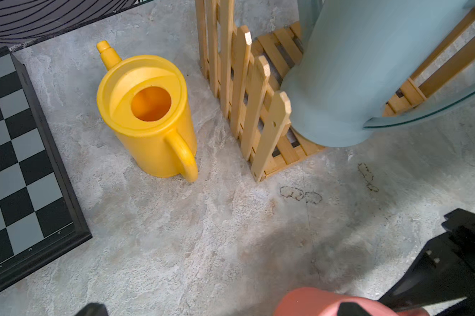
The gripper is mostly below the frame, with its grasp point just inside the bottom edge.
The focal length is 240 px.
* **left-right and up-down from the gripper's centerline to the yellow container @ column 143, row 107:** Left 8.6 cm; up 3.4 cm.
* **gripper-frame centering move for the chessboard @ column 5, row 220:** Left 26.2 cm; down 8.6 cm.
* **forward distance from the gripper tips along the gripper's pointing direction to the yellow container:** 21.0 cm.
